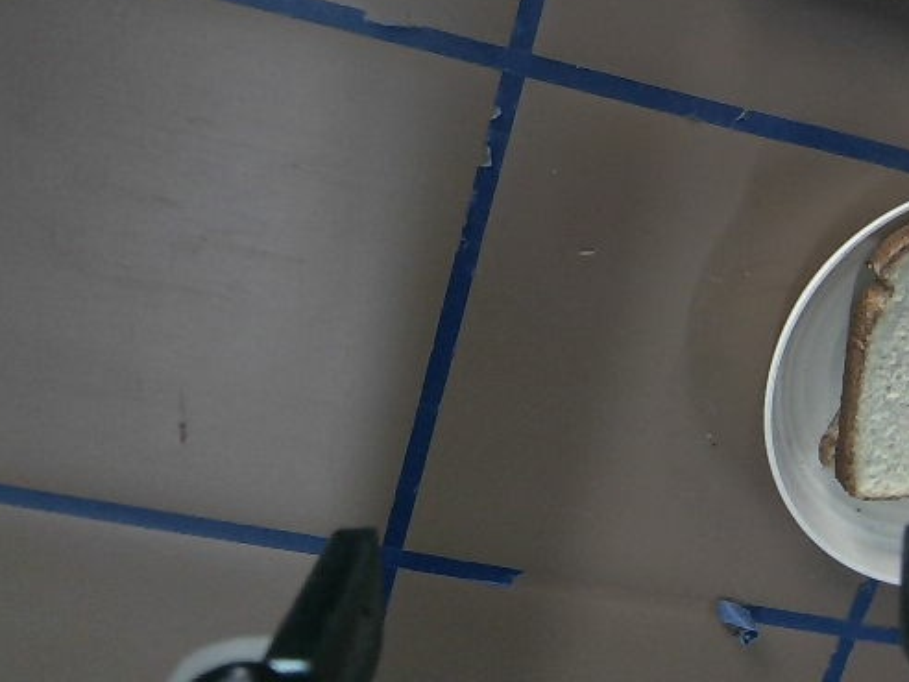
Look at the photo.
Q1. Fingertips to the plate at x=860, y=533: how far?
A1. about 0.305 m

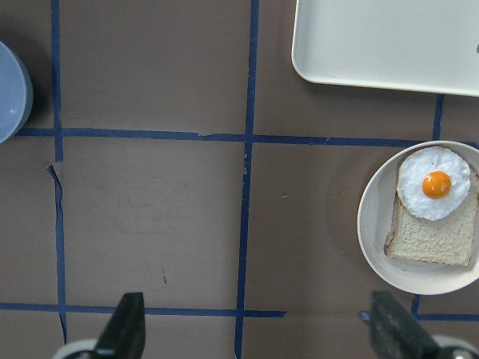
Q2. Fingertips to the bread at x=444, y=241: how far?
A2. about 0.421 m

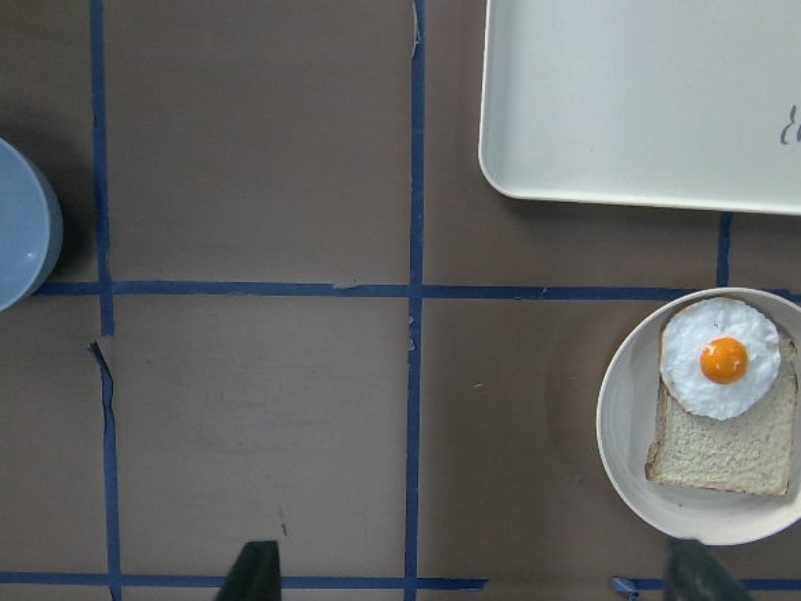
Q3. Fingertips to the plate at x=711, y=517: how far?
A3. about 0.422 m

